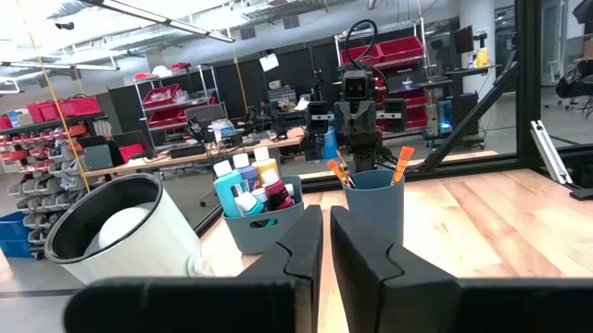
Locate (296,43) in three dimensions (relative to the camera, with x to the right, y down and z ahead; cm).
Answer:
(-4.7, -199.5, 475.4)

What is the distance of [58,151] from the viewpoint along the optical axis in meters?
2.467

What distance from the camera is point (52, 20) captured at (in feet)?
14.219

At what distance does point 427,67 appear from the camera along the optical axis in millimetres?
3753

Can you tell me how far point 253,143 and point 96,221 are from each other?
6.310 feet

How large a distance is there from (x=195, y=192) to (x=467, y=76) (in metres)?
3.658

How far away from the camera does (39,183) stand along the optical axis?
2.637 meters

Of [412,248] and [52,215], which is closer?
[412,248]

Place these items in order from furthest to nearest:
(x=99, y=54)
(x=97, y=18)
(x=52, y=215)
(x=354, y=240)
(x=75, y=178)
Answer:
(x=99, y=54)
(x=97, y=18)
(x=52, y=215)
(x=75, y=178)
(x=354, y=240)

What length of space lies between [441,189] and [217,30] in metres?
5.059

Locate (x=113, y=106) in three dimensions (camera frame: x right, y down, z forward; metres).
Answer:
(-3.132, -1.054, 5.020)

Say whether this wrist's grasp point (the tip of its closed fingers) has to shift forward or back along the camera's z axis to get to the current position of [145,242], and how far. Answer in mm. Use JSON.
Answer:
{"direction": "forward", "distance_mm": 151}

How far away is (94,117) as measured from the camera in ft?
8.543

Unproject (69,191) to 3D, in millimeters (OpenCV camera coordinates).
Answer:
(-2000, 199, 2580)

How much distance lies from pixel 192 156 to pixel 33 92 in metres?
4.227

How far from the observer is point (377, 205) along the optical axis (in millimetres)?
392

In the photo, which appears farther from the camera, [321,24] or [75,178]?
[321,24]

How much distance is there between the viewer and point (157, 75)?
4.851 metres

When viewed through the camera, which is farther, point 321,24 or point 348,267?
point 321,24

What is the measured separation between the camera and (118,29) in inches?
173.41

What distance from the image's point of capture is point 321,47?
4.626 m

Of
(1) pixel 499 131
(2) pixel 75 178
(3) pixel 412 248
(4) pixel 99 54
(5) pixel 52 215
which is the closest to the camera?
(3) pixel 412 248

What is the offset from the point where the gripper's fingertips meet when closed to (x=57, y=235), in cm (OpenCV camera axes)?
(-24.2, 4.5, 17.5)

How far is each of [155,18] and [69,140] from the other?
2259 millimetres

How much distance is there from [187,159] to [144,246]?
6.770 ft

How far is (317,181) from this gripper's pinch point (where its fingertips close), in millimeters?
720

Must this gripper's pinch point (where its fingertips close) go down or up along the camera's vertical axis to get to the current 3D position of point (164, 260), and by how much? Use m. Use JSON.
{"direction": "down", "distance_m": 0.067}
